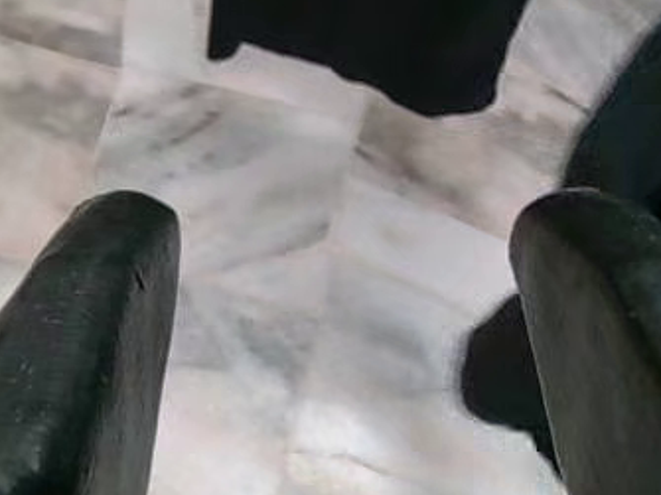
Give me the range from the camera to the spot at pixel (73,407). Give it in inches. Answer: The spot at pixel (73,407) sits about 2.4 inches away.
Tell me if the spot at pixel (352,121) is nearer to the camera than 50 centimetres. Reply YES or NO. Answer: NO
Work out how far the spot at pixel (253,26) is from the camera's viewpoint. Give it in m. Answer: The camera is 0.884 metres from the spot at pixel (253,26).
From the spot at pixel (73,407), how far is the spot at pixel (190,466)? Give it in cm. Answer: Somewhere around 76.1 centimetres.
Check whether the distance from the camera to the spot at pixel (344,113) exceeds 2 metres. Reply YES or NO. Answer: NO
